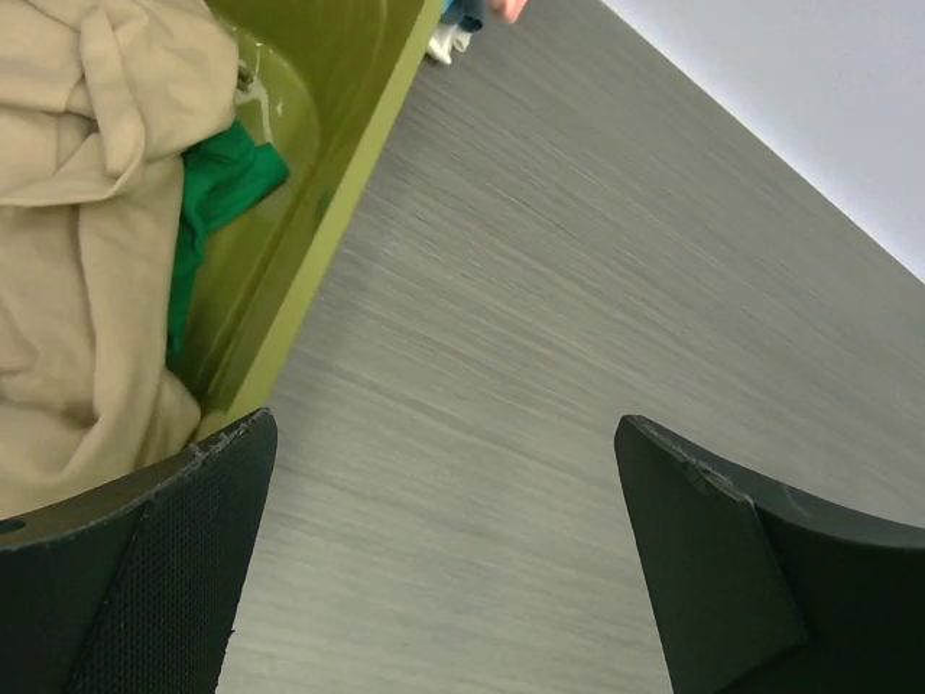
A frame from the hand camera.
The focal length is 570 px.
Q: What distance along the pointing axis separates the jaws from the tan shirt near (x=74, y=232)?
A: In the gripper's forward direction, the gap from the tips to the tan shirt near (x=74, y=232) measures 11.0cm.
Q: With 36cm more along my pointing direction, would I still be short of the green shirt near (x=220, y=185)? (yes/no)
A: no
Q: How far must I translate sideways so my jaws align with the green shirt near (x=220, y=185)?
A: Measured left/right from the fingertips, the green shirt near (x=220, y=185) sits 12.3cm to the left.
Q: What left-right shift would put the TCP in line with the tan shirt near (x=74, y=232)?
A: Relative to the jaws, the side-to-side position of the tan shirt near (x=74, y=232) is 16.0cm to the left.
